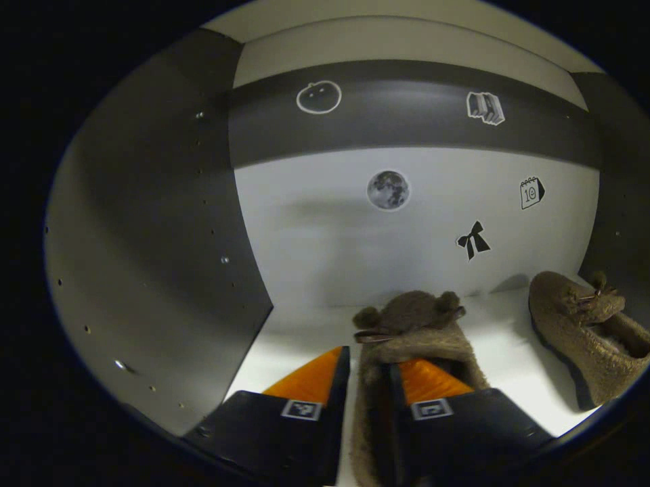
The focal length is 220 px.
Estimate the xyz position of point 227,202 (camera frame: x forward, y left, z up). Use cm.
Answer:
(20.9, 10.4, 4.8)

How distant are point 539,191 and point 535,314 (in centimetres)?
15.7

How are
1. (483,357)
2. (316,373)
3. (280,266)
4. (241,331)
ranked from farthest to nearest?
(280,266)
(241,331)
(483,357)
(316,373)

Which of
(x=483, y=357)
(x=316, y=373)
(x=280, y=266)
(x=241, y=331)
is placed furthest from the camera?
(x=280, y=266)

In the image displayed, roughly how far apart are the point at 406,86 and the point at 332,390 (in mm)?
259

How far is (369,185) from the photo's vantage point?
19.3 cm

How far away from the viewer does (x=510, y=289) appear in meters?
0.20

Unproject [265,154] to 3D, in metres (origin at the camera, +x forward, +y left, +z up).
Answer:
(0.199, 0.064, 0.102)

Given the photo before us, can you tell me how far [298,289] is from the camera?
0.27 meters

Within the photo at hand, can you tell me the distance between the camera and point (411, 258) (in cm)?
21.7

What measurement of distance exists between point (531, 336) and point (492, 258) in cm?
12.0

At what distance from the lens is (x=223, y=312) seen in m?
0.18

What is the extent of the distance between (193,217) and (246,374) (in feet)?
0.57

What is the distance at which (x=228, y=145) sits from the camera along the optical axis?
19.9 centimetres

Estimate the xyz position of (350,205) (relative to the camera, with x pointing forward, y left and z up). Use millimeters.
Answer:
(206, -24, 42)

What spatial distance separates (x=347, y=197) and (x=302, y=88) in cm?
13.8

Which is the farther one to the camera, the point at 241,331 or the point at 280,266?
the point at 280,266

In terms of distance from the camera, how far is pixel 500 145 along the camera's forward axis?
0.451 feet

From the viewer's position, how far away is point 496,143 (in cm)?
13.8

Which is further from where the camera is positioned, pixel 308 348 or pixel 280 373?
pixel 308 348

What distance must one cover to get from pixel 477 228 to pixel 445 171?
3.10 inches

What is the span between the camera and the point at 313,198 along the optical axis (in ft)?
0.69

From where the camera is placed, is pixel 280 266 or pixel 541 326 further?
pixel 280 266
